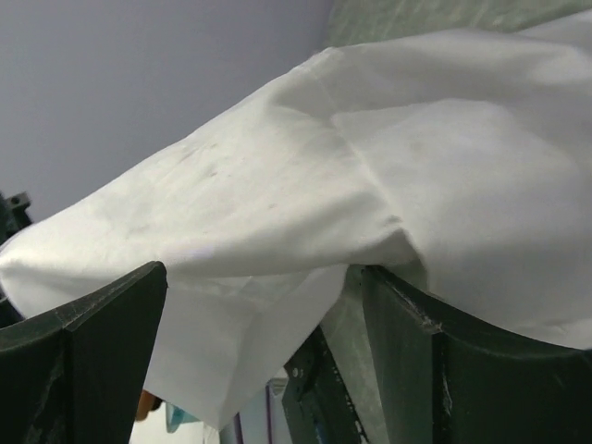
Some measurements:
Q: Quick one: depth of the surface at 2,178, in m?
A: ~0.646 m
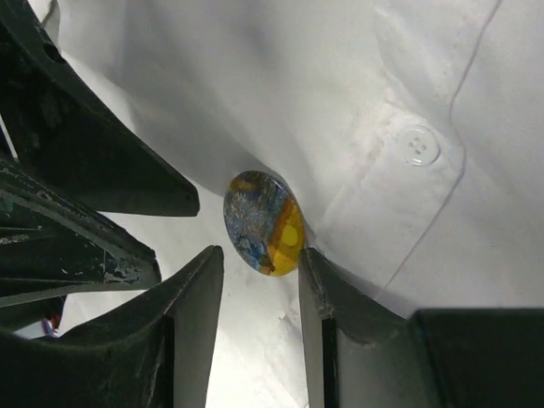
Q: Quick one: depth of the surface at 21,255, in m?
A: ~0.132 m
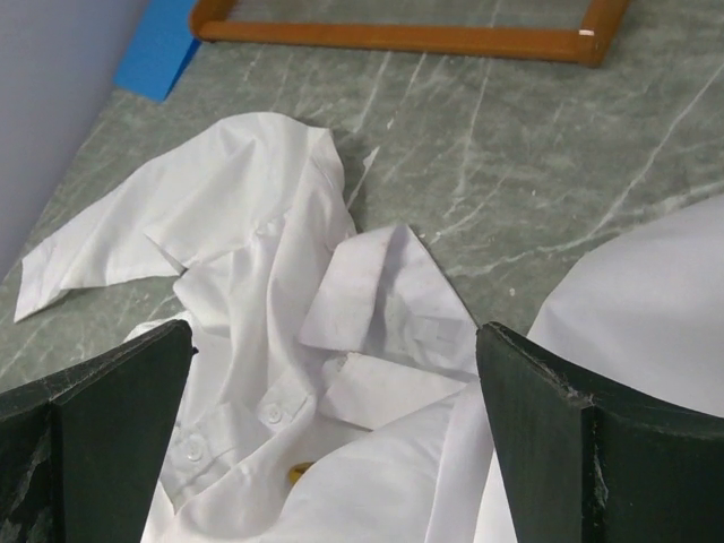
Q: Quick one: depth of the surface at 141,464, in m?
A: ~0.113 m
